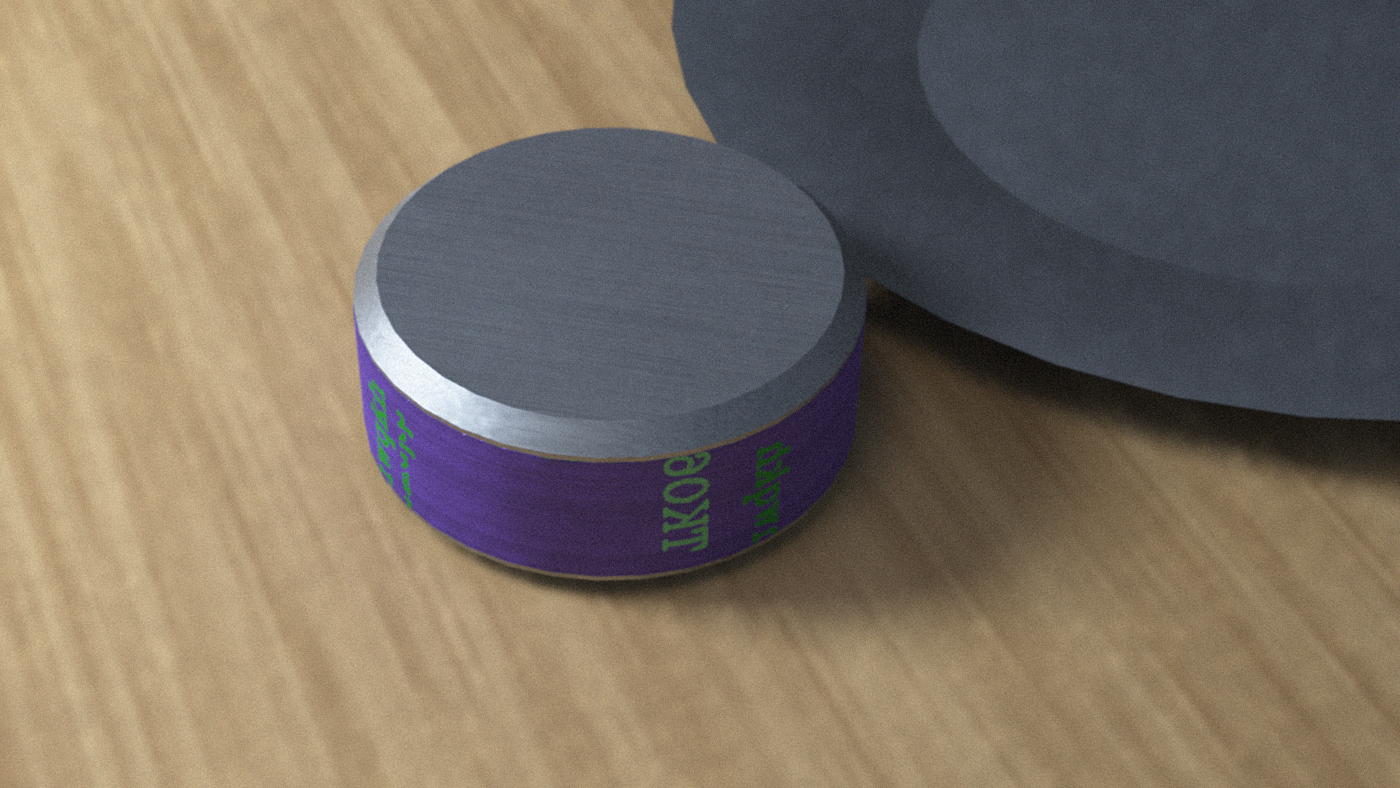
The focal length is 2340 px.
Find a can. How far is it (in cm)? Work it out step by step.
Location: (610, 352)
Edge pixels: (355, 332), (859, 374)
Size in pixels = √((859 - 355)² + (374 - 332)²) = 506 px
Real size ≈ 8.2 cm
Distance from the camera = focal length · real size / size in pixels = 2340 · 8.2 / 506 = 37.9 cm
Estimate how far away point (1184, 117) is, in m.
0.47
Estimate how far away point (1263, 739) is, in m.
0.36
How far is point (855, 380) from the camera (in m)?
0.39
